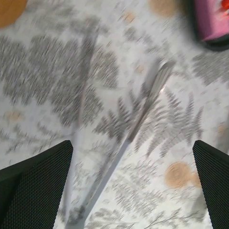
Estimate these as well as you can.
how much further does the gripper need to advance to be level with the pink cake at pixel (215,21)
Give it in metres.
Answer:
0.173 metres
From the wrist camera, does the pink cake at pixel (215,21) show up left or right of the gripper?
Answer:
right
